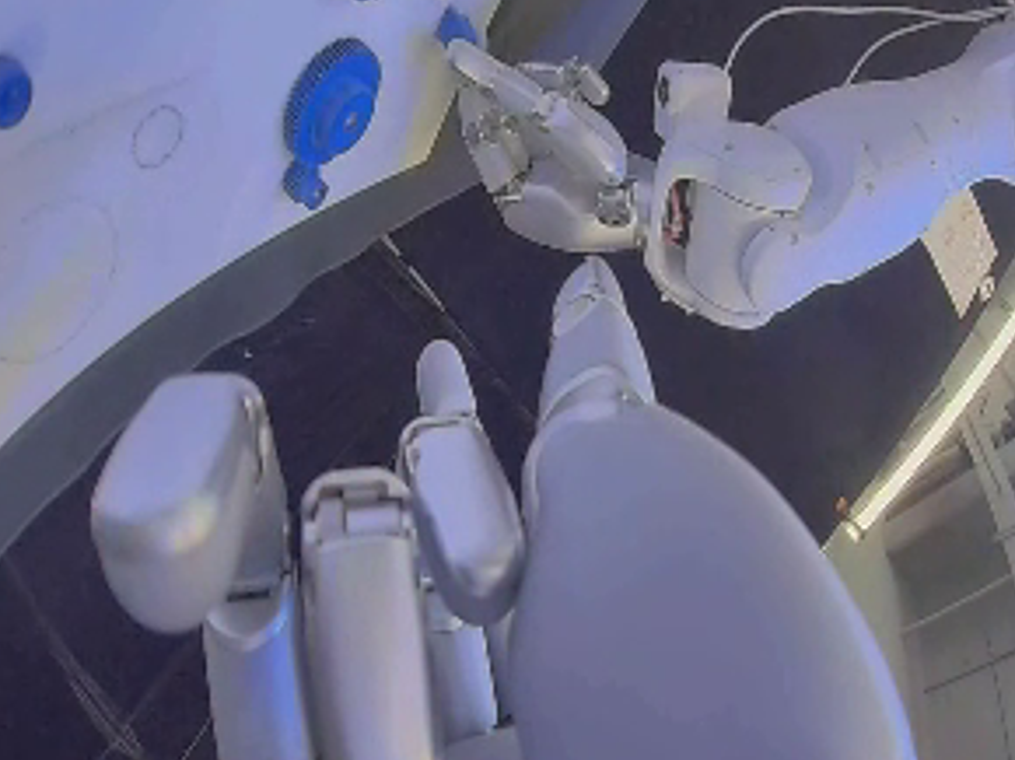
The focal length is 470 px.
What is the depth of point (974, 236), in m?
0.912
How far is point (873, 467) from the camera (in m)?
1.065
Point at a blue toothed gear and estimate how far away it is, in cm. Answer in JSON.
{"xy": [334, 99], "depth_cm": 19.2}
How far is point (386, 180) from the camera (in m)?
0.342
